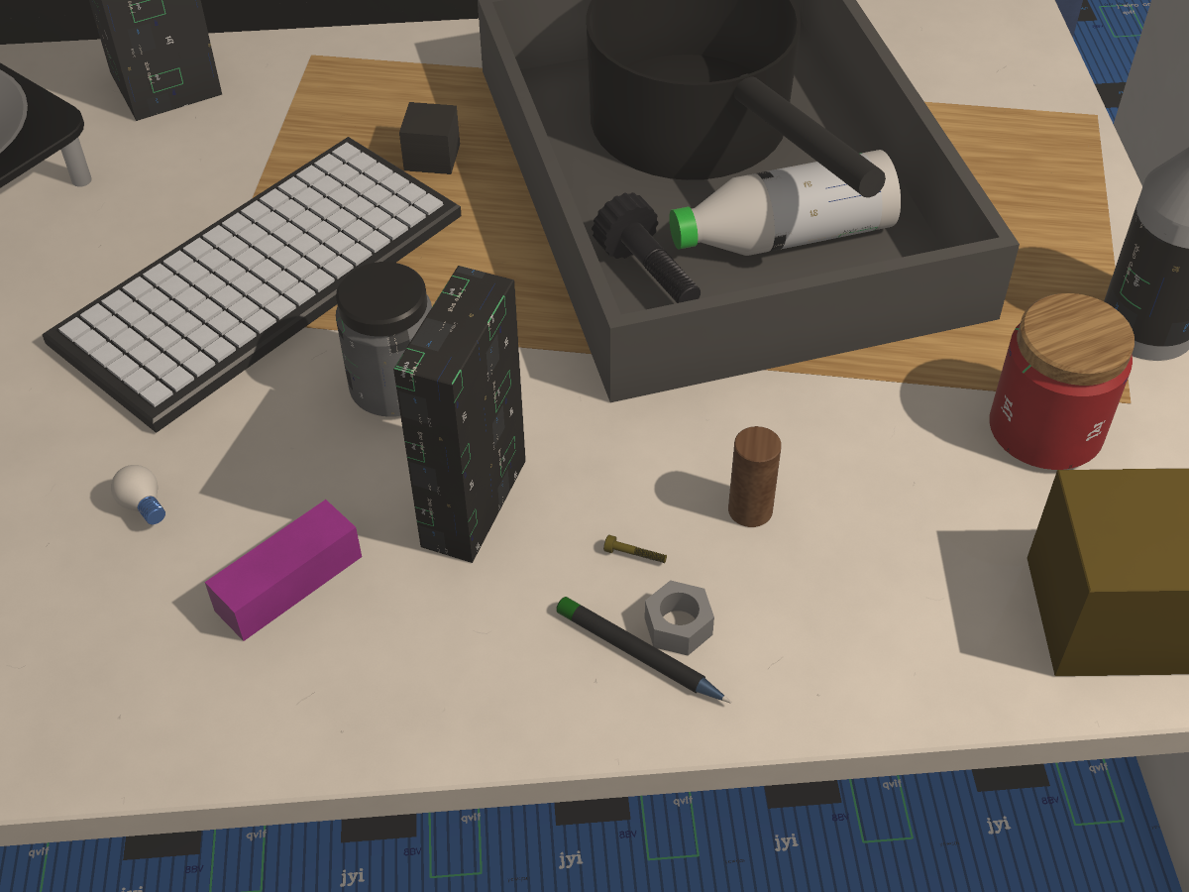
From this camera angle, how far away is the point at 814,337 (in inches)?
44.15

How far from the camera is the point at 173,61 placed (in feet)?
4.262

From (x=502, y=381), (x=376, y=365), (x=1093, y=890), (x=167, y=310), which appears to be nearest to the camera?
(x=502, y=381)

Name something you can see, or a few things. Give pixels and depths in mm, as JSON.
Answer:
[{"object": "bottle", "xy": [787, 209], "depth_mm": 1166}, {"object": "bolt", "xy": [631, 549], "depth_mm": 1020}]

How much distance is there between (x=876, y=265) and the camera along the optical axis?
1.094 meters

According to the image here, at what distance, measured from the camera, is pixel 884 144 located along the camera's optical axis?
1.278m

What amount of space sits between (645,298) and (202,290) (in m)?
0.329

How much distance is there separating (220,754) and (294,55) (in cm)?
69.0

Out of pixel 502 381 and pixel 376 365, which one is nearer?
pixel 502 381

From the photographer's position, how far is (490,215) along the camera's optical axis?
1242mm

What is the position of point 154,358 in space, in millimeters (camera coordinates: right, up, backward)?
(-315, 63, -1125)

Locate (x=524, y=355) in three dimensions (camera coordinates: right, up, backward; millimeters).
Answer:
(-51, 66, -1144)

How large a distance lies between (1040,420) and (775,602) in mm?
215

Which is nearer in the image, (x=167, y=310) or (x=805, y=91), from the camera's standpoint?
(x=167, y=310)

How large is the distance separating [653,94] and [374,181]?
0.231 meters

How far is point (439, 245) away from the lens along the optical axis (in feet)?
4.003

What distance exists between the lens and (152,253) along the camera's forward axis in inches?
47.90

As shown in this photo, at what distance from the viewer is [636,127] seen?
4.061 ft
